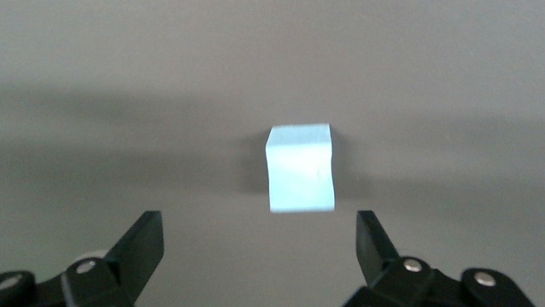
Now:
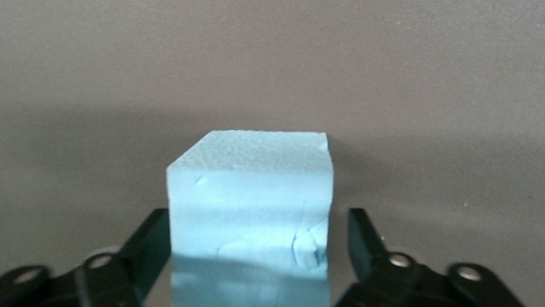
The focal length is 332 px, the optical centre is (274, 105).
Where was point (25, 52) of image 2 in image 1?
[174, 91]
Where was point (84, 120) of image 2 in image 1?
[205, 124]
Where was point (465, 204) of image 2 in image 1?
[395, 161]
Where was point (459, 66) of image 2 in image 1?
[390, 95]
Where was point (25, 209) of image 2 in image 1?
[173, 168]
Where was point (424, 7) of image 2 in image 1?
[373, 68]
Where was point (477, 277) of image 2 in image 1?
on the gripper
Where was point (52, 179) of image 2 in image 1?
[188, 153]
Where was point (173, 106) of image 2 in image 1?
[250, 116]
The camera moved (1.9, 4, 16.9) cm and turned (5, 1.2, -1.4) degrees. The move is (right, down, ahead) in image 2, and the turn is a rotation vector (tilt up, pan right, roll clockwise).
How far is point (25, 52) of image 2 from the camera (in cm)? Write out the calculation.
In image 1: (174, 91)
Lens distortion: small
With the camera's turn undone = (174, 91) rotated by (-5, -1.2, 1.4) degrees = (166, 117)
Parallax in x = 166 - 25 = 141 px
Pixels from centre = 166 - 274 = -108 px
Depth = (focal length * move right - pixels from centre * move ahead) / parallax = (332 * 1.9 - (-108) * 16.9) / 141 = (630.8 - (-1825.2)) / 141 = 2456 / 141 = 17.4 cm
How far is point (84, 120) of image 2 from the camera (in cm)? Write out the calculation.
In image 1: (205, 124)
Lens distortion: small
With the camera's turn undone = (205, 124) rotated by (-5, -1.2, 1.4) degrees = (196, 152)
Parallax in x = 196 - 84 = 112 px
Pixels from centre = 196 - 274 = -78 px
Depth = (focal length * move right - pixels from centre * move ahead) / parallax = (332 * 1.9 - (-78) * 16.9) / 112 = (630.8 - (-1318.2)) / 112 = 1949 / 112 = 17.4 cm
